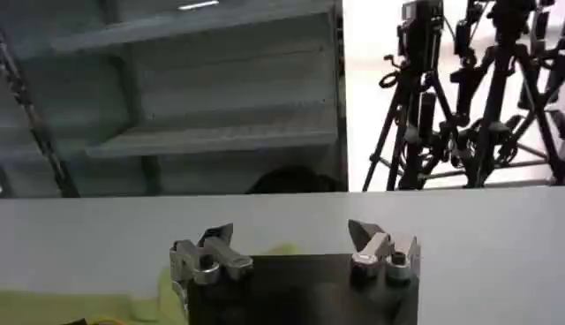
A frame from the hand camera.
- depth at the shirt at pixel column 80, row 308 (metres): 0.286
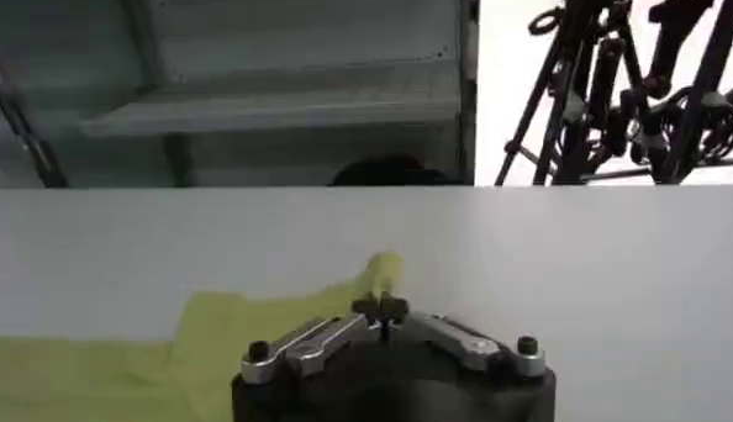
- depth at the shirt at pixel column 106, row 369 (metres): 0.225
